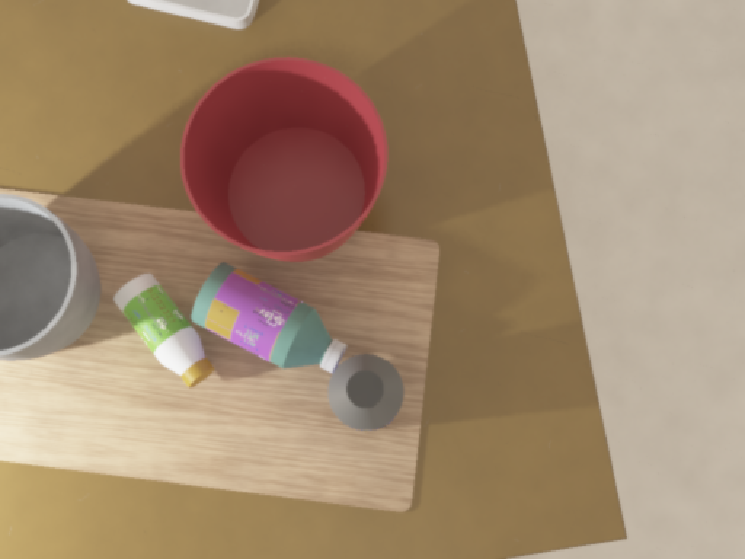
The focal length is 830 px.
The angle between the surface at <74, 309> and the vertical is 1 degree.
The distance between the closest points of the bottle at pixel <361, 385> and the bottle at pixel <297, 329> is 0.6 cm.
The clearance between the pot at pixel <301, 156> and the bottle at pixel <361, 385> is 9.6 cm.
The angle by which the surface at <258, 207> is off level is 0 degrees.
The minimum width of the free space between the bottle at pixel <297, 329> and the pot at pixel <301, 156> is 2.2 cm.
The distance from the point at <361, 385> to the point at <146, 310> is 24.1 cm.
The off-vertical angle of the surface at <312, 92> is 9 degrees.
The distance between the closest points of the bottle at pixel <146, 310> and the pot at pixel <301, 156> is 8.6 cm.
